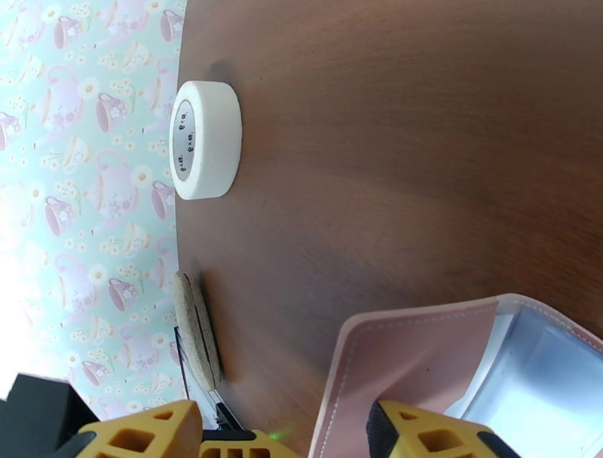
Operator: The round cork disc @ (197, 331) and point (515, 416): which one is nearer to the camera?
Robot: point (515, 416)
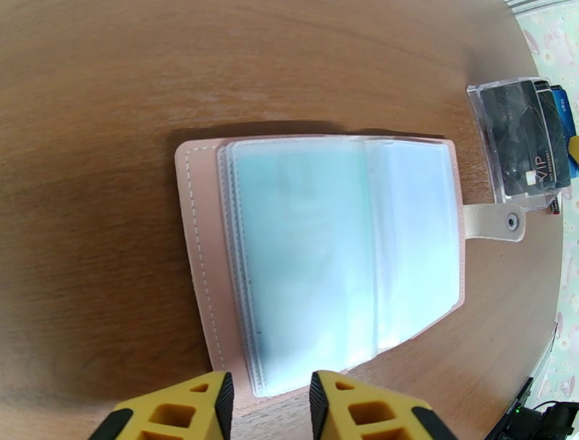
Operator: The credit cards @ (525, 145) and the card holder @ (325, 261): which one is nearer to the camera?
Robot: card holder
